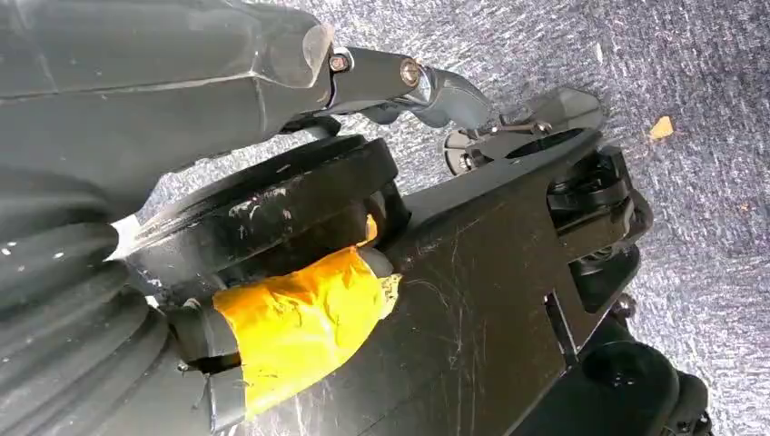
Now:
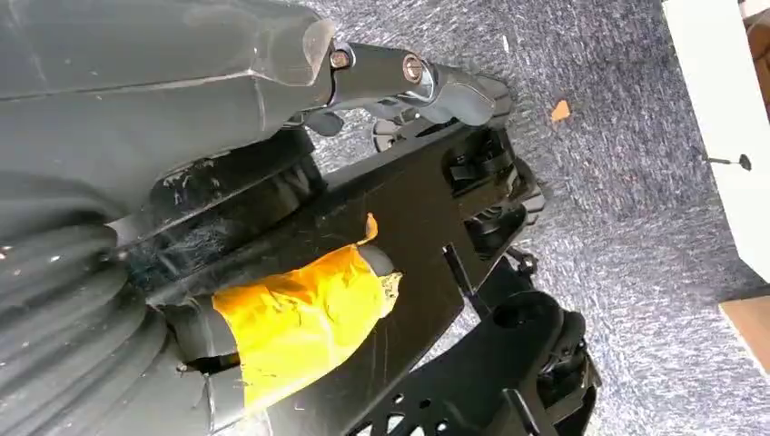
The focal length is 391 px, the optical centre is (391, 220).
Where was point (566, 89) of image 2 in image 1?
[670, 103]
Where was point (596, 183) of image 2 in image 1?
[701, 212]
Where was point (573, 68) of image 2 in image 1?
[681, 80]
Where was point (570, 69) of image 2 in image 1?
[677, 81]
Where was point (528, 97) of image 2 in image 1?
[622, 112]
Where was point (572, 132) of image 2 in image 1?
[675, 152]
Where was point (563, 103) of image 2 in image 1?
[665, 119]
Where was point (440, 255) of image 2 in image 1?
[541, 306]
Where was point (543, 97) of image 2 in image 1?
[641, 112]
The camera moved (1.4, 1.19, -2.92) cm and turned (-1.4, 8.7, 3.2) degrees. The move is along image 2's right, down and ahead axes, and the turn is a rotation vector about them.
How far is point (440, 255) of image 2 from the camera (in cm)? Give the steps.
In image 1: (541, 306)
Lens distortion: small
With the camera's turn undone = (541, 306) rotated by (1.4, -8.7, -3.2) degrees = (480, 286)
Shift in x = 480 - 440 = 40 px
Pixels from centre = 480 - 391 = 89 px
Depth = (focal length * move right - pixels from centre * move ahead) / shift = (391 * 1.4 - 89 * (-2.92)) / 40 = (547.4 - (-259.88)) / 40 = 807.28 / 40 = 20.2 cm
